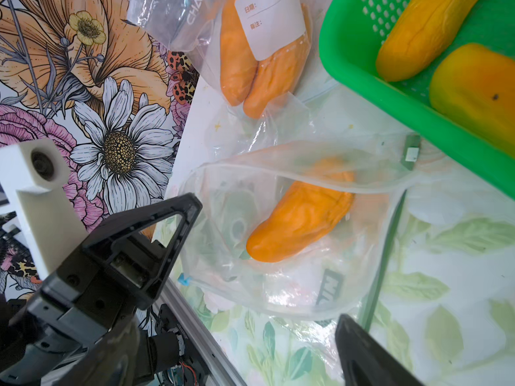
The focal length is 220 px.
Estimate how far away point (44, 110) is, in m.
0.470
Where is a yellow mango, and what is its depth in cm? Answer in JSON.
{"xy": [426, 28], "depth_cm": 20.7}
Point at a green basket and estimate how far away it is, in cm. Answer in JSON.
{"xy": [348, 53], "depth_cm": 23.0}
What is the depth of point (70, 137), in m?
0.511
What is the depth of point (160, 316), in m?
0.528
